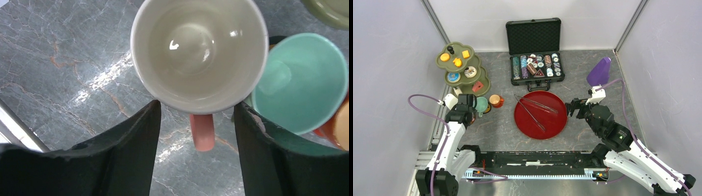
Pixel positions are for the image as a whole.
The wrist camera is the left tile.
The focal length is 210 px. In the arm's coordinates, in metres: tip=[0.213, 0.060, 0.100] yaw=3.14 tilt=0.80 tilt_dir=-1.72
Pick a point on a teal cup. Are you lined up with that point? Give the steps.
Teal cup: at (302, 83)
Where the gripper would land if it went straight down: (196, 105)
Gap right in the picture ≈ 0.126 m
Gap up in the picture ≈ 0.004 m
Picture right, in the arm's axes = (cos(yaw), sin(yaw)) = (cos(3.14), sin(3.14)) = (-1.000, 0.002)
Picture up, in the arm's axes = (-sin(yaw), cos(yaw)) = (-0.002, -1.000)
Move = gap right × picture right + gap up × picture up = 0.126 × (-1.000, 0.002) + 0.004 × (-0.002, -1.000) = (-0.126, -0.004) m
New position = tip + move = (0.213, 0.060) + (-0.126, -0.004) = (0.087, 0.056) m
Length of the move = √((-0.126)² + (-0.004)²) = 0.126 m
Lined up (within 0.02 m)? 0.126 ≥ 0.02, so no
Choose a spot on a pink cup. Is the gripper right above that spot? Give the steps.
Pink cup: at (199, 43)
Where the gripper would land if it went straight down: (196, 105)
Gap right in the picture ≈ 0.005 m
Gap up in the picture ≈ 0.044 m
Picture right, in the arm's axes = (cos(yaw), sin(yaw)) = (cos(3.14), sin(3.14)) = (-1.000, 0.002)
Picture up, in the arm's axes = (-sin(yaw), cos(yaw)) = (-0.002, -1.000)
Move = gap right × picture right + gap up × picture up = 0.005 × (-1.000, 0.002) + 0.044 × (-0.002, -1.000) = (-0.005, -0.044) m
New position = tip + move = (0.213, 0.060) + (-0.005, -0.044) = (0.208, 0.016) m
Length of the move = √((-0.005)² + (-0.044)²) = 0.044 m
Lined up (within 0.02 m)? 0.044 ≥ 0.02, so no
